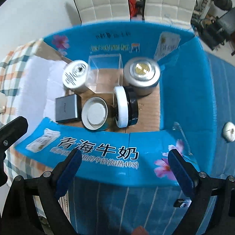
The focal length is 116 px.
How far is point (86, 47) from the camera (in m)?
0.196
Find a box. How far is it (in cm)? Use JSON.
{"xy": [106, 148], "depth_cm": 17.5}
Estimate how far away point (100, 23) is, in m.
0.149
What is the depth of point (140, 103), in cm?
21.7
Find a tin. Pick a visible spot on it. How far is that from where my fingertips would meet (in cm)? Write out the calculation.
Where the fingertips would meet: at (125, 150), depth: about 12.9 cm
Tin: at (94, 115), depth: about 19.4 cm
Forward = object depth - fingertip depth = 19.4 - 12.9 = 6.5 cm
Right of the fingertips: about -5.2 cm
Down from the fingertips: about -4.0 cm
Total distance = sqrt(forward^2 + right^2 + down^2) = sqrt(6.5^2 + (-5.2)^2 + (-4.0)^2) = 9.2 cm
